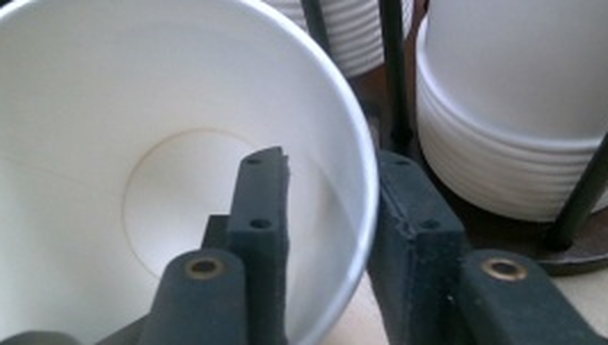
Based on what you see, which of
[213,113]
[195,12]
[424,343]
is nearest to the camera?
[424,343]

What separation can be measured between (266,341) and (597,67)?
9.6cm

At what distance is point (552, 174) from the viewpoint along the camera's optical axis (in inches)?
5.55

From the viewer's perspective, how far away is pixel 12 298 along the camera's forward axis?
8.5 cm

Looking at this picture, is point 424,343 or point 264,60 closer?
point 424,343

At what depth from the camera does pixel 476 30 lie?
0.122 metres

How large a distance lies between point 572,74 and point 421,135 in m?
0.067

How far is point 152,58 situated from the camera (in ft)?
0.348

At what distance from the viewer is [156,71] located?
11.0 cm

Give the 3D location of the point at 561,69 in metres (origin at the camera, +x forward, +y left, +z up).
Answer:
(0.114, -0.058, 0.023)

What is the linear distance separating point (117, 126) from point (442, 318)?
0.080 meters

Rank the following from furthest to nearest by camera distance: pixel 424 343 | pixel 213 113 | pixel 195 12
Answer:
pixel 213 113
pixel 195 12
pixel 424 343

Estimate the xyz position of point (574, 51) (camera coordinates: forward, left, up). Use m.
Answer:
(0.110, -0.059, 0.026)

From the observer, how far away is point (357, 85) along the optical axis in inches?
8.35

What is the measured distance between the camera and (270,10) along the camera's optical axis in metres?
0.089

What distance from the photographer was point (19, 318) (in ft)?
0.270

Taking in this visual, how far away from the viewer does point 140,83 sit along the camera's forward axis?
4.43 inches

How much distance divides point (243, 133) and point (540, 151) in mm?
78

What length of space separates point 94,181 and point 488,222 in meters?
0.125

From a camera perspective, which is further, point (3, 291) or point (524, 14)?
point (524, 14)

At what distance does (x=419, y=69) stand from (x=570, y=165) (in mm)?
50

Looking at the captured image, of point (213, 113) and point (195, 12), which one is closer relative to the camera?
point (195, 12)

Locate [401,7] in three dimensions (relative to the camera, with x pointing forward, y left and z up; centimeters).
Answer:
(14.1, -2.7, 4.7)
